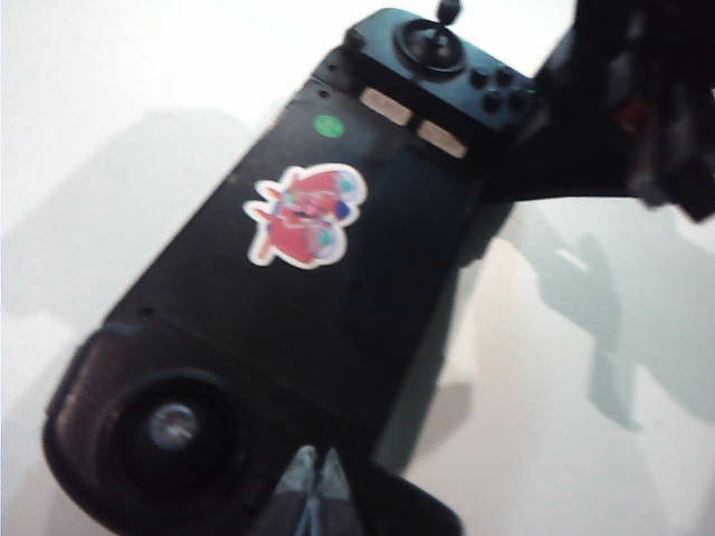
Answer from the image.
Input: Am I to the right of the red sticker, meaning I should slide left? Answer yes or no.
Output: yes
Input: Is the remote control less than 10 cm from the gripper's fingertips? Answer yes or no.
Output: yes
